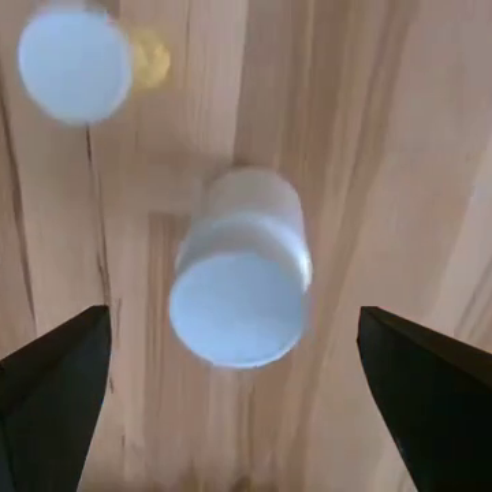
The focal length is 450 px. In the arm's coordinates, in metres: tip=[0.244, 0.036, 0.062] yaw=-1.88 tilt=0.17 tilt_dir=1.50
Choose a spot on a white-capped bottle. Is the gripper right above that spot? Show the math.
White-capped bottle: pixel (241, 268)
Spot straight below the gripper: (241, 318)
Offset right in the image ≈ 0.000 m
Offset up in the image ≈ 0.014 m
Image right, in the arm's axes = (cos(yaw), sin(yaw)) = (cos(-1.88), sin(-1.88)) = (-0.304, -0.953)
Image up, in the arm's axes = (-sin(yaw), cos(yaw)) = (0.953, -0.304)
Move = offset right × image right + offset up × image up = 0.000 × (-0.304, -0.953) + 0.014 × (0.953, -0.304) = (0.013, -0.004) m
Goal = tip + move = (0.244, 0.036) + (0.013, -0.004) = (0.257, 0.032) m
Length of the move = √(0.013² + (-0.004)²) = 0.014 m
Lined up (within 0.02 m)? 0.014 < 0.02, so yes
